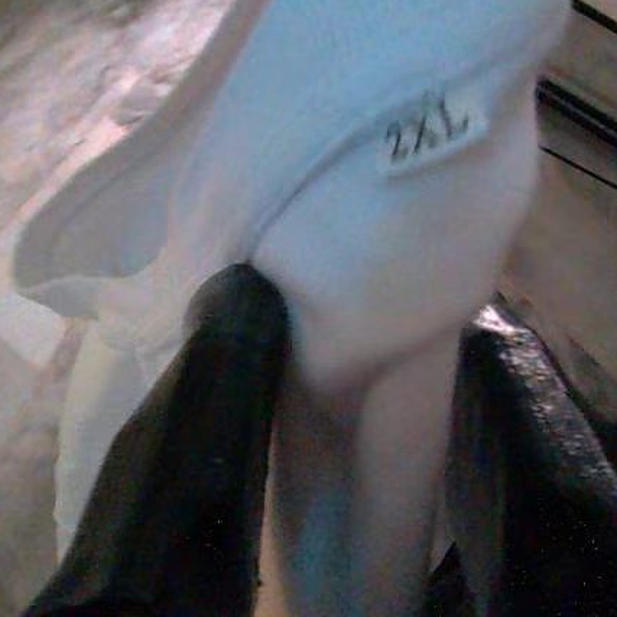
Question: Output the position of the small sewn-in tag relative to the camera: x, y, z in centimeters, axes x right, y down, z forward.
Answer: [1.7, -1.7, 6.9]

